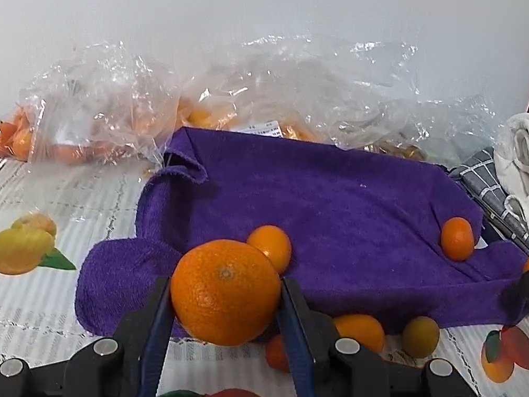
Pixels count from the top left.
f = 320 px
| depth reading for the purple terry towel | 29.1 centimetres. |
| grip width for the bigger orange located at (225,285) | 3.8 centimetres. |
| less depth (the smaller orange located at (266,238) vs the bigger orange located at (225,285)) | The bigger orange. |
